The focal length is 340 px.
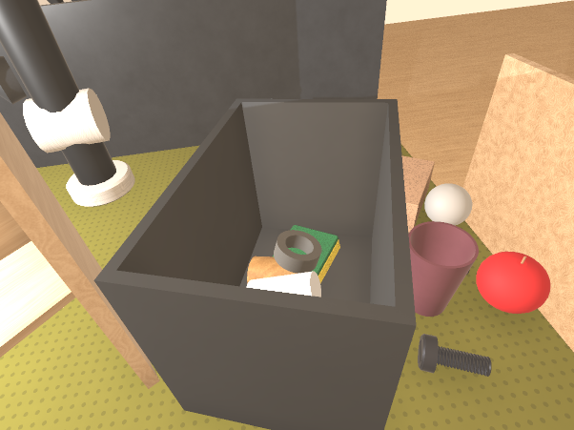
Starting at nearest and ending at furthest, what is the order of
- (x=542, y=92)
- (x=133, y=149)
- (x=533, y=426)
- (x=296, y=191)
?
(x=533, y=426) → (x=296, y=191) → (x=542, y=92) → (x=133, y=149)

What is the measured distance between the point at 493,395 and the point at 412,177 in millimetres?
316

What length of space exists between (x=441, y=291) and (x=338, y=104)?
246mm

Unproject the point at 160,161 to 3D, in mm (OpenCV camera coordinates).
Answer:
(-289, -122, 772)

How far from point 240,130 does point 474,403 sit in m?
0.401

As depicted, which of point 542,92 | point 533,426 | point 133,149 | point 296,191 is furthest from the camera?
point 133,149

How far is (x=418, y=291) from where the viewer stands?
15.84 inches

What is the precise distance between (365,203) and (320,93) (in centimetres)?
45.9

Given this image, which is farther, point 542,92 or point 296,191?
point 542,92

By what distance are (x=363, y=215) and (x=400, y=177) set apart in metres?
0.232

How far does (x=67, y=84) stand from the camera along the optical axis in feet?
1.815

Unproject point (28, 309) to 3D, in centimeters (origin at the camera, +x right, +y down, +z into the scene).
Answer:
(-35.7, 13.0, 46.5)

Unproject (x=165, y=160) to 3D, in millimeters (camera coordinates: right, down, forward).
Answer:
(-278, -125, 774)

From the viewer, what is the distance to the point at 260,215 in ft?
1.827

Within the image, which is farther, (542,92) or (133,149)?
(133,149)

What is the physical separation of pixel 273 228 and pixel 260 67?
1.416 ft

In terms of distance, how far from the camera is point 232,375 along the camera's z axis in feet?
0.904

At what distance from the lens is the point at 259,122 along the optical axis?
44.6cm

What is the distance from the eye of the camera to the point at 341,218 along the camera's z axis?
1.723 ft

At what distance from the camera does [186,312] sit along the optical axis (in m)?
0.224

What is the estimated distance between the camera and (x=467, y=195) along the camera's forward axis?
0.509 meters

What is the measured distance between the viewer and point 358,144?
438 millimetres
